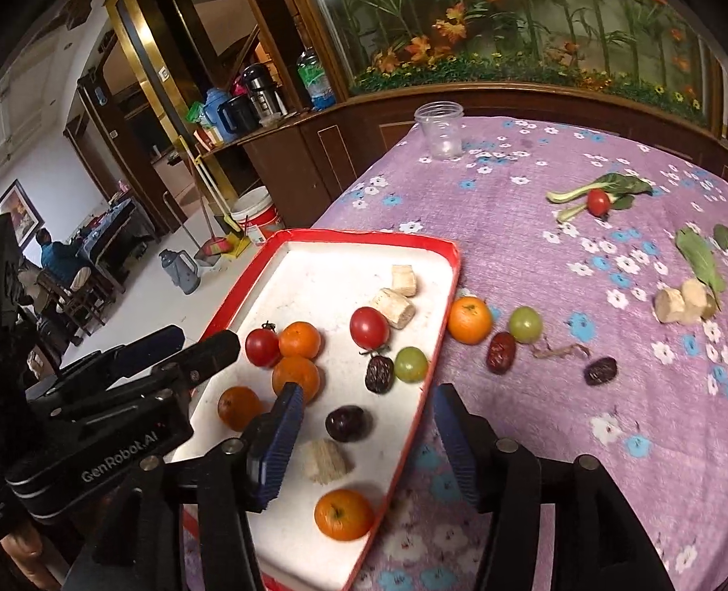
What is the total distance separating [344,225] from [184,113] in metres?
1.89

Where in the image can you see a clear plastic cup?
(440, 131)

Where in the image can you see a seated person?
[58, 261]

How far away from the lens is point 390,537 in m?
0.14

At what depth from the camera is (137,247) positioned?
10.167ft

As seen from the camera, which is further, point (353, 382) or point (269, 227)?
point (269, 227)

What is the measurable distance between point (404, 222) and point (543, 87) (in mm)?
1071

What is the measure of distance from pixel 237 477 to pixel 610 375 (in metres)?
0.22

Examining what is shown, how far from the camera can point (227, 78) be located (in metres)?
1.45

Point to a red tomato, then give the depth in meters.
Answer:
(598, 202), 0.247 meters

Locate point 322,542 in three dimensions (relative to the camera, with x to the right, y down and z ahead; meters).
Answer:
(-0.028, 0.160, 0.141)

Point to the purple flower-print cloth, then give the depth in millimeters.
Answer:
(575, 415), 150 millimeters

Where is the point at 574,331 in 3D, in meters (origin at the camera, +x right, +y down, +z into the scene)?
(0.166, 0.026, 0.190)

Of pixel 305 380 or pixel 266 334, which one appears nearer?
pixel 305 380

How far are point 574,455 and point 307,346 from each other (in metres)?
0.21

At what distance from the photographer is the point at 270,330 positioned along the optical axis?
0.24 metres

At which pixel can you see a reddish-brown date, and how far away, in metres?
[500, 352], 0.186 metres

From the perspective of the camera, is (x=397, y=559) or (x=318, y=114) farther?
(x=318, y=114)

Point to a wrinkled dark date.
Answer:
(379, 374)

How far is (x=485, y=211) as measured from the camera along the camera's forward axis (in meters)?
0.31

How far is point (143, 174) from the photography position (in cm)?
251.0

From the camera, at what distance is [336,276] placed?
0.29 metres

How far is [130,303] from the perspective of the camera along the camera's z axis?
228.5 cm
